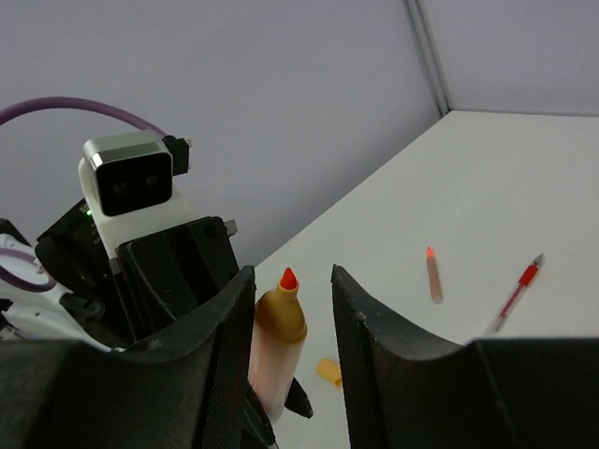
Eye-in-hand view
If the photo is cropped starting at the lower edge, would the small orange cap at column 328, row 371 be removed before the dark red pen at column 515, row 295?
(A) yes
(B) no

(A)

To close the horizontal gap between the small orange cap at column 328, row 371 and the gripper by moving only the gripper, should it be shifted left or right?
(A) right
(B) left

(A)

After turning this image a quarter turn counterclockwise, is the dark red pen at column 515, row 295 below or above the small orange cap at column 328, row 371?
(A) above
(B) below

(A)

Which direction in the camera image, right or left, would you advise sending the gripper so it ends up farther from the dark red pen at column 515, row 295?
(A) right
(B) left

(B)

